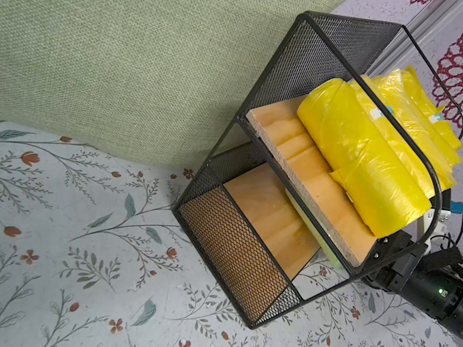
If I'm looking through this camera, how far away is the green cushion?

About 8.5 in

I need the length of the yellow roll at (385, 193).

About 5.1 in

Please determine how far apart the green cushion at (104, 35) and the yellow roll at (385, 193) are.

About 9.4 in

